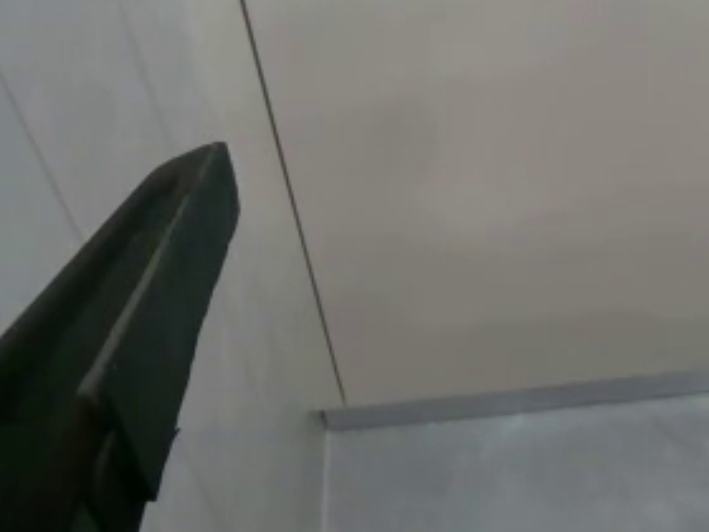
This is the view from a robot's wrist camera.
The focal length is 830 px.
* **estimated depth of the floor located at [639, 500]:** 30.2 inches
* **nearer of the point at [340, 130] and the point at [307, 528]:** The point at [340, 130]
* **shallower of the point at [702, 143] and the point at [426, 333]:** The point at [702, 143]
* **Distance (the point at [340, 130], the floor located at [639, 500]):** 18.6 inches
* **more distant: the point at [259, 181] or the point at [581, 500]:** The point at [581, 500]
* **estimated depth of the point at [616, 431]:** 32.2 inches
